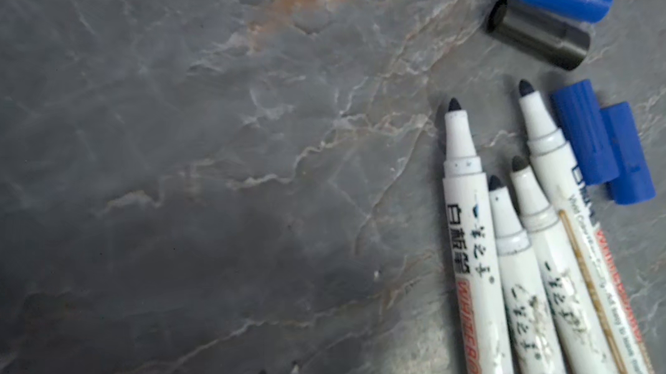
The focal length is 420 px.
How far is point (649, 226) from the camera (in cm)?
16.8
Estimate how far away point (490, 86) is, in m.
0.147
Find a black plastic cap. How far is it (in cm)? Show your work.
Pixel: (539, 32)
Endpoints: (491, 10), (586, 57)
Size in the image = √((586 - 491)² + (57 - 10)²) = 106 px
True size ≈ 3.6 cm
Distance = focal length · true size / size in the image = 420 · 3.6 / 106 = 14.3 cm
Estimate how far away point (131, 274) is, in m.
0.108
